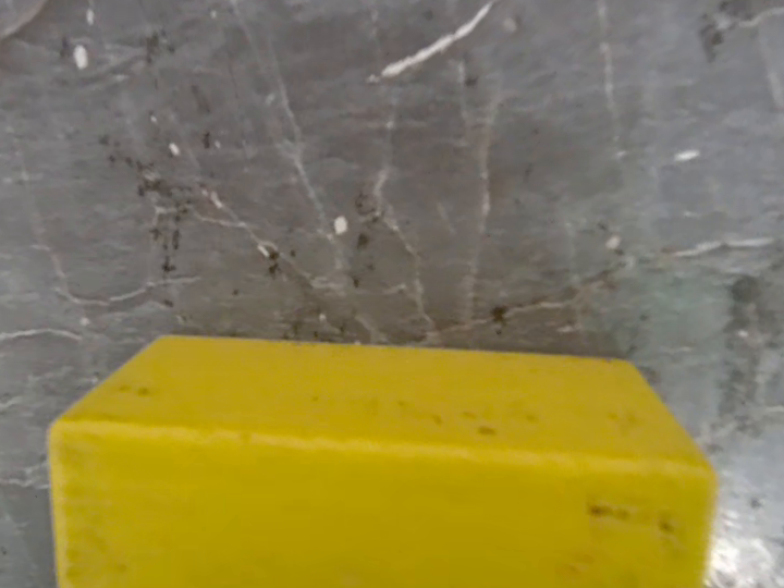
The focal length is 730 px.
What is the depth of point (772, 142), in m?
0.08
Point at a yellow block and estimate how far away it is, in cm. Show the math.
Position in the image: (378, 542)
Edges: (54, 501), (702, 578)
Size in pixels = sqrt((702 - 54)^2 + (578 - 501)^2) = 653 px
Actual size ≈ 5.8 cm
Distance from the camera = focal length * actual size / size in pixels = 730 * 5.8 / 653 = 6.5 cm
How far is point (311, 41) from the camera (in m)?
0.09
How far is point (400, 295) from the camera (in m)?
0.09
